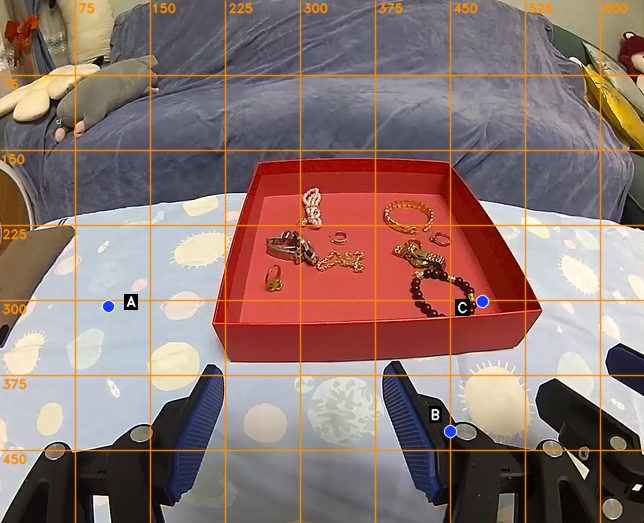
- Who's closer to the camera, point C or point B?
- Point B, I think.
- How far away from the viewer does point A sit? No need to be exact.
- Approximately 265 millimeters.
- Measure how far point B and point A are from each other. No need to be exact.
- Around 315 millimeters, point to point.
